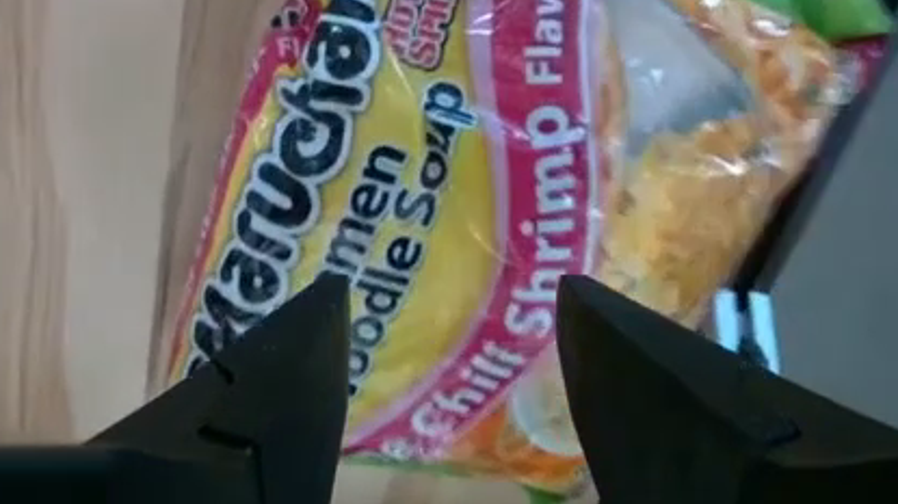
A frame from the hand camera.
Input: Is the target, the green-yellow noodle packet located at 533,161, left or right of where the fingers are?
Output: Right
